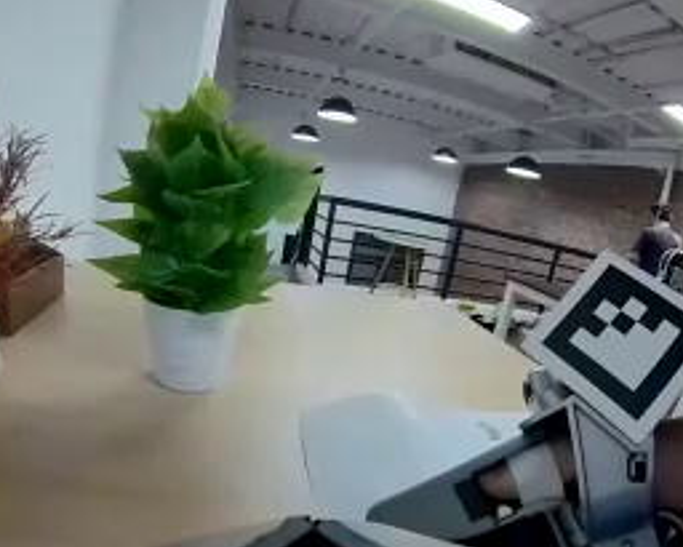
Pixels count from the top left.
- Depth to the book located at column 374, row 446, please. I need it in cm.
- 36.3 cm
- Estimate the distance from the camera to point column 230, row 310. I need it in cm.
- 38.3 cm
- Please give distance of point column 356, row 374 from the book located at column 374, row 446. I need it in cm.
- 15.9 cm
- camera to point column 489, row 196 distance pls
I need it in cm.
- 600.1 cm
- what is distance between point column 22, row 398 and point column 246, row 372
I need it in cm.
- 25.0 cm
